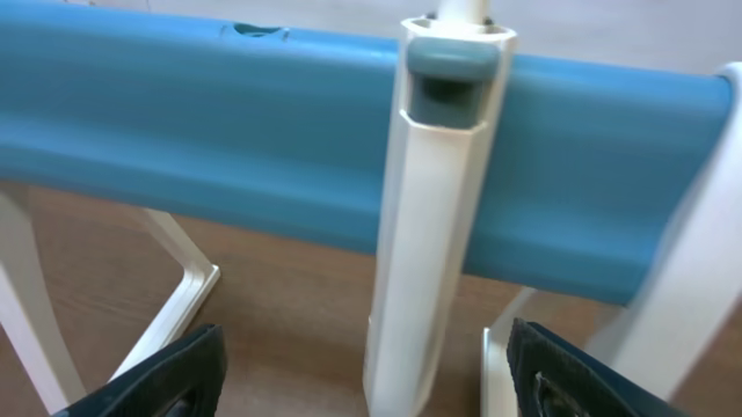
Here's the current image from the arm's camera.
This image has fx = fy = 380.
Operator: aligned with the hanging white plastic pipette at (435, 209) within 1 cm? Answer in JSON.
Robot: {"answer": false}
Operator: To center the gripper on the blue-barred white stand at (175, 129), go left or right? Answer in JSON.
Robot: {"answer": "left"}
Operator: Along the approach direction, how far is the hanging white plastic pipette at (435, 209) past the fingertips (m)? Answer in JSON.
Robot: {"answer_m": 0.020}
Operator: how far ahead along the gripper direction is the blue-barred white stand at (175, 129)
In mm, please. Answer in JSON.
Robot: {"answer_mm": 58}
